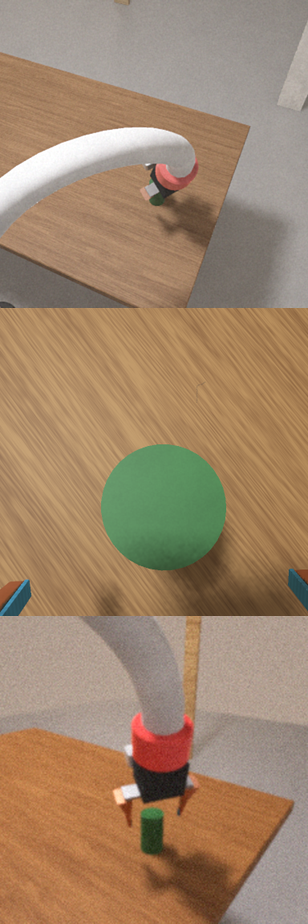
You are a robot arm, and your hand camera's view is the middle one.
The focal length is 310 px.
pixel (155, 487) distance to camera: 0.098 meters.
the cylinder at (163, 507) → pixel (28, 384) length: 0.124 meters.
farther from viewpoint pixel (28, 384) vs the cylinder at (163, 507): Pixel (28, 384).
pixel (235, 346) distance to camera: 0.191 meters.
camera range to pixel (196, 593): 0.160 meters.
